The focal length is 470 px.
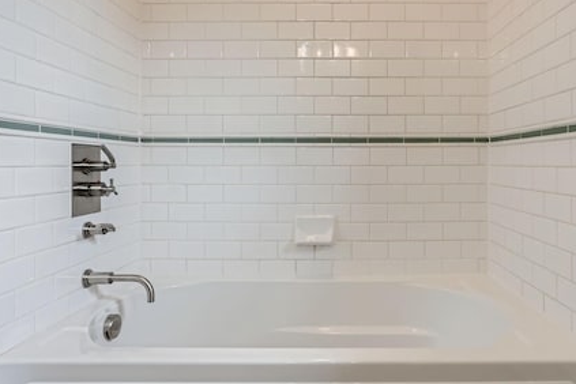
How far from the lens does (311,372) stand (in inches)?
50.0

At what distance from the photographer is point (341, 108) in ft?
7.17

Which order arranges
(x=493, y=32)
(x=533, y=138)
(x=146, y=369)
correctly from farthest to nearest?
(x=493, y=32) → (x=533, y=138) → (x=146, y=369)

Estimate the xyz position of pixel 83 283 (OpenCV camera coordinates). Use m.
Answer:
(-0.73, 0.32, 1.83)

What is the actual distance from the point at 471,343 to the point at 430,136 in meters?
0.92

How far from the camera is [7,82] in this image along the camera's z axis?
4.54 ft

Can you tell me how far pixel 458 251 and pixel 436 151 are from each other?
1.58 ft

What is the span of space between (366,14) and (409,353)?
1.53m

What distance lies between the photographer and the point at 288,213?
7.39 feet

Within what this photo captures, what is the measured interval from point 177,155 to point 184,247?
43 cm

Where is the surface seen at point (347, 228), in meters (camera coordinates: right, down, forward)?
(0.29, 0.17, 2.23)

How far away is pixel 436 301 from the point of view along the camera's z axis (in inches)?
81.4

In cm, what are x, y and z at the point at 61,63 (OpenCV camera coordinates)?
(-76, -44, 168)

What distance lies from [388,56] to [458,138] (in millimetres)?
508

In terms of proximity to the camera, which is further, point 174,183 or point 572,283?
point 174,183

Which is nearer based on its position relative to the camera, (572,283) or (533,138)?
(572,283)

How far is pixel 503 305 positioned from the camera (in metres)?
1.70

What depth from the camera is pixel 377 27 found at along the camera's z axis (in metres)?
2.14

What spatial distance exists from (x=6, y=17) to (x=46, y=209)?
23.0 inches

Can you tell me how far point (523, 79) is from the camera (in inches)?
67.1

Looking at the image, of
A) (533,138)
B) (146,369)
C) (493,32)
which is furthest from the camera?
(493,32)

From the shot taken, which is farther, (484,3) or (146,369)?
(484,3)

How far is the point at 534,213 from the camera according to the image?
1.65m
